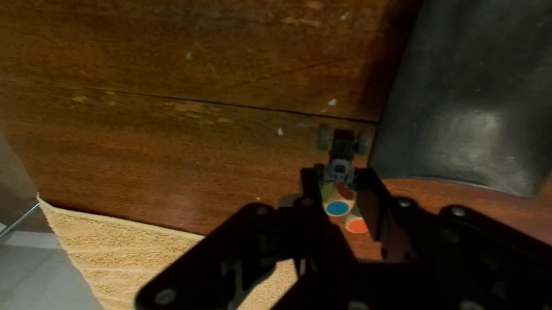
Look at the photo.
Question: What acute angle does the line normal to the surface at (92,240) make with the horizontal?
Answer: 81 deg

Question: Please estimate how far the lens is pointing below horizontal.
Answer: 48 deg

